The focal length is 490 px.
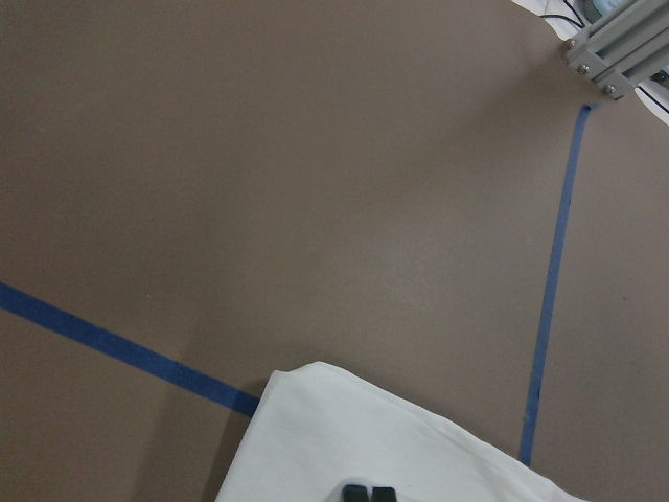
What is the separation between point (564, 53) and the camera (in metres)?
0.443

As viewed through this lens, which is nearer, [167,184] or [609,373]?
[167,184]

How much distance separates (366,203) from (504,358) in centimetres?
13.7

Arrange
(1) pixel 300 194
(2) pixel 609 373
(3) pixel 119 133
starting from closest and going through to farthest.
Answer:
(3) pixel 119 133, (1) pixel 300 194, (2) pixel 609 373

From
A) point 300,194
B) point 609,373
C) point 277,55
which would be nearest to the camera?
point 300,194

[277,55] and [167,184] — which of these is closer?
[167,184]

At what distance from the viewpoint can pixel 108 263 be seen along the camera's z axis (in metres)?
0.241

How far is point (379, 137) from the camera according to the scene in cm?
33.4

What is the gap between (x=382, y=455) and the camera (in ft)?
0.863

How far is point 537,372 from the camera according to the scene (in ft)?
1.079

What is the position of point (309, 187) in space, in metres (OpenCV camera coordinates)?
(-0.015, -0.041, 0.301)

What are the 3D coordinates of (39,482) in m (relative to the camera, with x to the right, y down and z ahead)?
(-0.125, 0.097, 0.204)

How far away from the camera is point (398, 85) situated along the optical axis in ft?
1.166

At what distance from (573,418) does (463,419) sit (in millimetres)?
91

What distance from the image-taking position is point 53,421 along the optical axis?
21.3cm

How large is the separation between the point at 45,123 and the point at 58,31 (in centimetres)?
5.8

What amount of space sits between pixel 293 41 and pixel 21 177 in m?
0.188

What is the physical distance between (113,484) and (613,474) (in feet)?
1.027

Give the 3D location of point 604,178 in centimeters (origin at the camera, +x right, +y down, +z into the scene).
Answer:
(23.3, -6.5, 42.0)

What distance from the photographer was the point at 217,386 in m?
0.245

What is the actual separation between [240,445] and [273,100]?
0.666 ft

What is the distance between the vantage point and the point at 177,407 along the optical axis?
0.234m

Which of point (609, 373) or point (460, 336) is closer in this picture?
point (460, 336)
